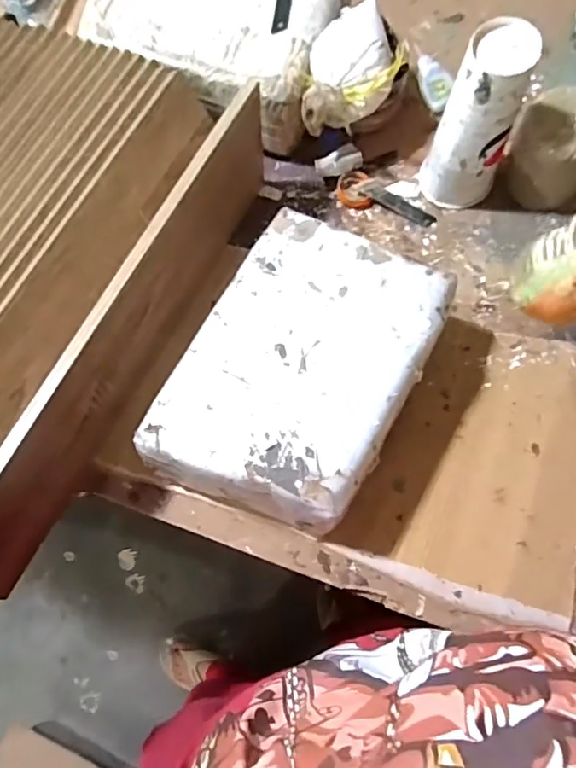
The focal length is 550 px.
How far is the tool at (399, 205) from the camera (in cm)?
64.3
